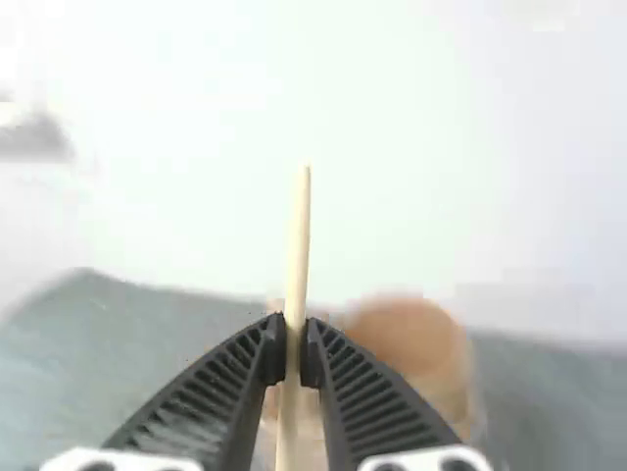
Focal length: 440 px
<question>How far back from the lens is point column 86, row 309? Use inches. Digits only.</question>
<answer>26.6</answer>
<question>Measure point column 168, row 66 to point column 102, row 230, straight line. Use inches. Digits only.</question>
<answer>12.7</answer>
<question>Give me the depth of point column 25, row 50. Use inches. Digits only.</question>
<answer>21.4</answer>
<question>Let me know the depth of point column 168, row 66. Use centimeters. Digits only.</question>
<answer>49.9</answer>
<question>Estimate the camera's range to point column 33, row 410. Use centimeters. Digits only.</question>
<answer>51.5</answer>
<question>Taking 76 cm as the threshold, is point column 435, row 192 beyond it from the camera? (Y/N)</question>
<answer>N</answer>
